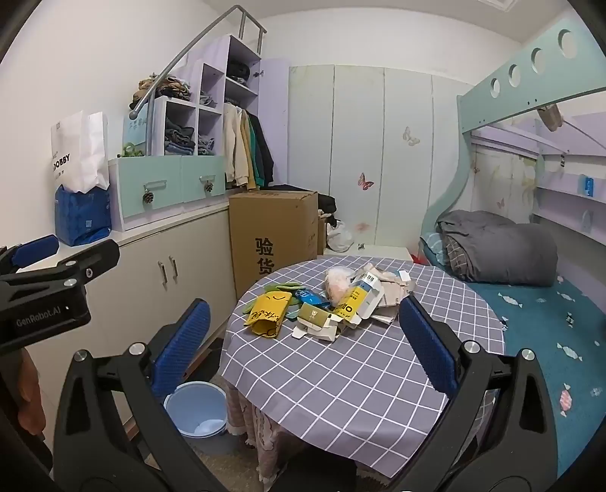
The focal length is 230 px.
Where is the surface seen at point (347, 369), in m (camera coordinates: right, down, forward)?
(0.061, 0.194, 0.288)

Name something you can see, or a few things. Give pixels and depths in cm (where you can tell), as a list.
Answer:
- yellow-and-white carton (356,299): 36.7 cm
- light blue bin (197,413): 65.6 cm
- bunk bed (530,322)
- blue wrapper (311,297)
- yellow paper packet (267,312): 35.6 cm
- crumpled plastic bag (337,284): 44.3 cm

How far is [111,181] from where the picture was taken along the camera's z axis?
67.7 cm

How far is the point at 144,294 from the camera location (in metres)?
0.735

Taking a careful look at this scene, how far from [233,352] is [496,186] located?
2.069 meters

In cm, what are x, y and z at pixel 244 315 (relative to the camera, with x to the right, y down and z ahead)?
(-11.4, 15.4, 41.6)

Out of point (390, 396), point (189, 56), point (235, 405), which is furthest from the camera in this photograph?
point (189, 56)

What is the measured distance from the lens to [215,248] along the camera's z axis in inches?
47.38

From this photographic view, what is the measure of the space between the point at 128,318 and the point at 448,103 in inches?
92.21

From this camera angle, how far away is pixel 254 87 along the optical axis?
163.0cm

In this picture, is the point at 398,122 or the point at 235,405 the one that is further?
the point at 398,122

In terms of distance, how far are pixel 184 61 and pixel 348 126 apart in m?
1.376

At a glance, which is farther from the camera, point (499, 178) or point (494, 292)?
point (499, 178)

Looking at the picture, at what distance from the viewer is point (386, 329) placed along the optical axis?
0.373m

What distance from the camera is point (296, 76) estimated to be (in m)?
1.614

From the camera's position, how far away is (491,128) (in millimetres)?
1243

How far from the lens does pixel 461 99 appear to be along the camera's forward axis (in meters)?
1.264

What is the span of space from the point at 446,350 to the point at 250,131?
1586mm
